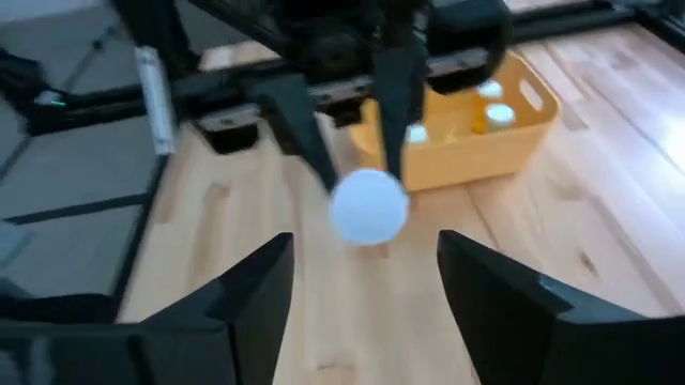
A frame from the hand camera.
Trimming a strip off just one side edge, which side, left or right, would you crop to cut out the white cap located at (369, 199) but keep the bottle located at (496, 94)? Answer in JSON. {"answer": "left"}
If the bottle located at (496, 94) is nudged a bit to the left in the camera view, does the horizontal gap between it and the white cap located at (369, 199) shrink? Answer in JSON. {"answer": "yes"}
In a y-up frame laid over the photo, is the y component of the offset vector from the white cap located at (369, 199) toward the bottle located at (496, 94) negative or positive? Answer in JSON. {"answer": "positive"}
